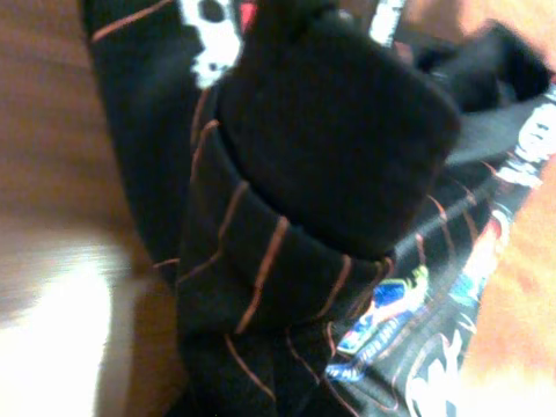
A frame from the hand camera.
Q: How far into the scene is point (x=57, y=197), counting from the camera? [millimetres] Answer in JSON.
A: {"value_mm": 90}
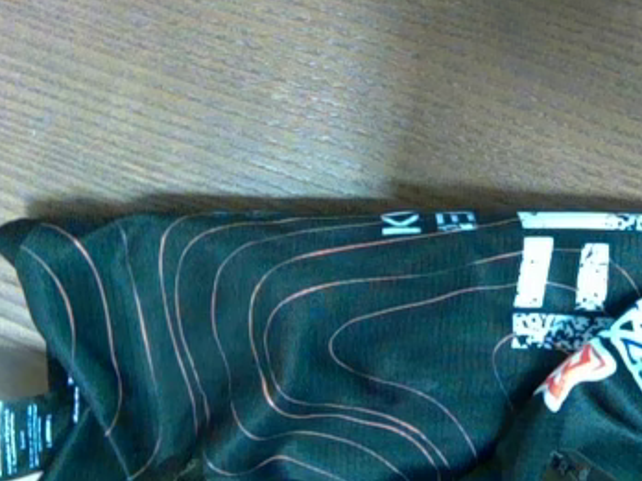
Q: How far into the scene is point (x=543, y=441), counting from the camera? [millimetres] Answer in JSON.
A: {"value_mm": 176}
